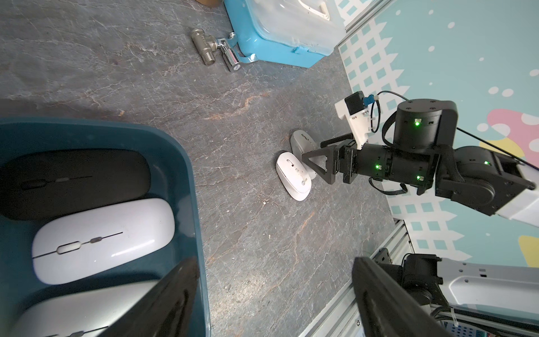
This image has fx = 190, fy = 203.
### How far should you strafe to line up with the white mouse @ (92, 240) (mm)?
Left 171 millimeters.

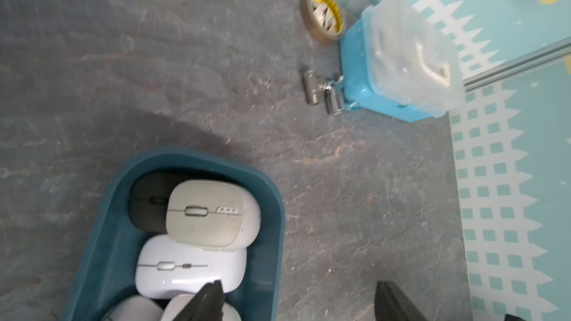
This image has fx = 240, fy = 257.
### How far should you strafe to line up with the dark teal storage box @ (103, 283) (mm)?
Left 174 millimeters.

